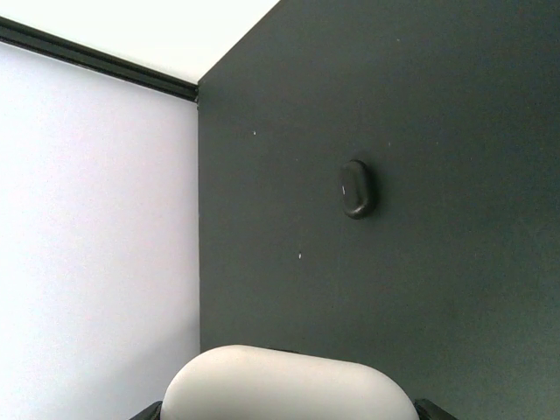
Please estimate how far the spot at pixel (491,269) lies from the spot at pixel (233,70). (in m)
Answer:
Somewhere around 0.554 metres.
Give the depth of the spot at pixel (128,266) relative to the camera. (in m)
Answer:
Approximately 0.700 metres.
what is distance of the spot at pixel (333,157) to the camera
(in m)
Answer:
About 0.470 metres from the camera.
